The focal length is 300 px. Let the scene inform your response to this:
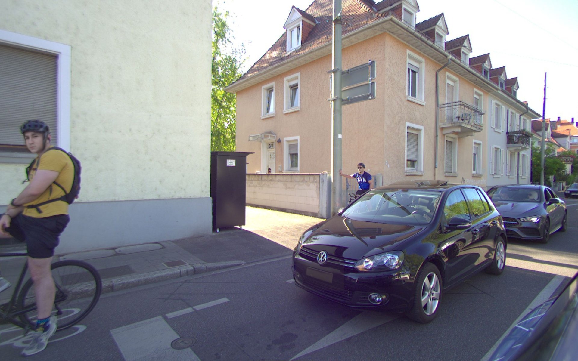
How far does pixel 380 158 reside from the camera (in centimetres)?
1231

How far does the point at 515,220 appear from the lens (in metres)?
7.30

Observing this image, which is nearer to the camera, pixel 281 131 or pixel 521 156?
pixel 281 131

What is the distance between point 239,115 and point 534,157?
2836 cm

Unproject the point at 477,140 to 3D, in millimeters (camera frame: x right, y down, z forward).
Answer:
(12163, -2239, 18936)

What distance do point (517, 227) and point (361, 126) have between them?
7001 millimetres

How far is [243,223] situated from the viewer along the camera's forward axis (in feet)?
28.3

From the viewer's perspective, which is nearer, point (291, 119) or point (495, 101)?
point (291, 119)

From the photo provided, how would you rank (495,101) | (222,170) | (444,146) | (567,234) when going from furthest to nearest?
(495,101), (444,146), (567,234), (222,170)

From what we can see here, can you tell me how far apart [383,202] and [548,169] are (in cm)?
3675

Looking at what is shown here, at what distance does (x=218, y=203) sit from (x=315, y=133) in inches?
343

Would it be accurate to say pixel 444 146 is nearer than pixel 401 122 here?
No

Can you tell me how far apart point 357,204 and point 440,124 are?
42.3 feet

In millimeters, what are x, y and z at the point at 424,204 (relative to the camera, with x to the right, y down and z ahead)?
(2694, 510, 5796)

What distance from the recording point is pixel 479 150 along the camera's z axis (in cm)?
1962

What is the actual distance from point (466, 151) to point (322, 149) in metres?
9.39

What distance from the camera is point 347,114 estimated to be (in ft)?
44.4

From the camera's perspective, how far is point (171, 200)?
21.7 feet

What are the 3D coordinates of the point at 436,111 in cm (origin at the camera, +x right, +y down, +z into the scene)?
(757, -318, 1497)

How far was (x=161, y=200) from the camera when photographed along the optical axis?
646 centimetres

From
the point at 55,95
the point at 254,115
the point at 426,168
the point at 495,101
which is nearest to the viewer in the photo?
the point at 55,95

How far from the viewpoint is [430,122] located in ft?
48.0

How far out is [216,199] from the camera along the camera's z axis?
740 centimetres
